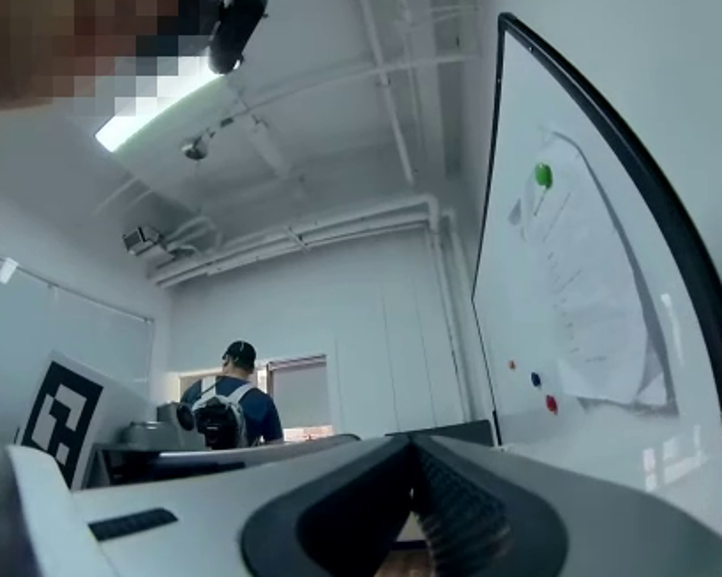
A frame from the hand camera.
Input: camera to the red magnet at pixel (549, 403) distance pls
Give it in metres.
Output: 0.368 m from the camera.
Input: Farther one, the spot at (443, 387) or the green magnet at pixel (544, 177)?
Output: The spot at (443, 387) sits farther back.
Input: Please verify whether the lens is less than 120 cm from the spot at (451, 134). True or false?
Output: False.
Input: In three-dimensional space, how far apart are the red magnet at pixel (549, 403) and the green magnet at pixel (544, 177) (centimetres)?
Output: I get 37.3 cm.
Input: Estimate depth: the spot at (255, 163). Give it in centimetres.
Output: Close to 253.0 cm.
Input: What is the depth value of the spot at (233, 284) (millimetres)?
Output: The spot at (233, 284) sits about 3021 mm away.
